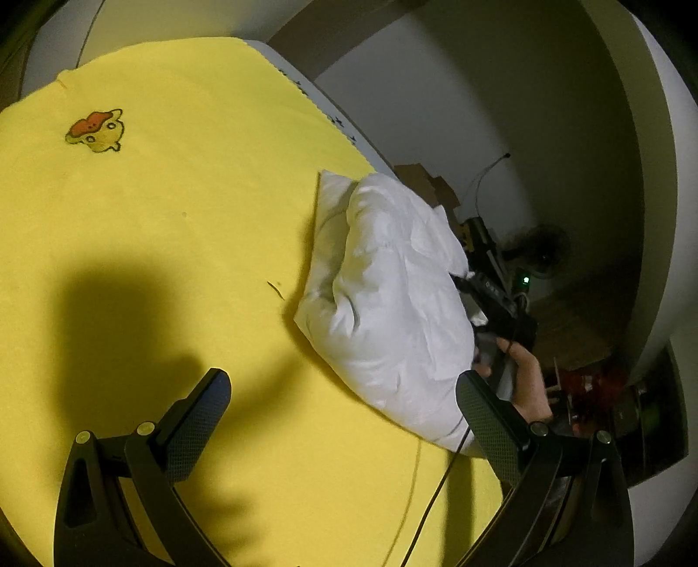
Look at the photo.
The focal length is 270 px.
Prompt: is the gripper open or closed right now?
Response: the gripper is open.

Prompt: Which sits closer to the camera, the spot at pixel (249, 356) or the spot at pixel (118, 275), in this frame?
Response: The spot at pixel (118, 275)

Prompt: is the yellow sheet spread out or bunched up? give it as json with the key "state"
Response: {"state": "spread out"}

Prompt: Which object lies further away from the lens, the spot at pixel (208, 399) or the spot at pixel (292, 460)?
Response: The spot at pixel (292, 460)

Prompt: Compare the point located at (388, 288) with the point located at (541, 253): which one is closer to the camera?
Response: The point located at (388, 288)

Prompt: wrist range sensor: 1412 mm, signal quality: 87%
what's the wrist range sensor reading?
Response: 1412 mm

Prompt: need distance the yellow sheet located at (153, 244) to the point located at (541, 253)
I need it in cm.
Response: Around 199.0 cm

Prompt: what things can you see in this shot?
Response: a yellow sheet with a little cartoon face on it, a puffy white bundle of fabric, a hand holding a dark device, a thin black cable and two black gripper fingers.

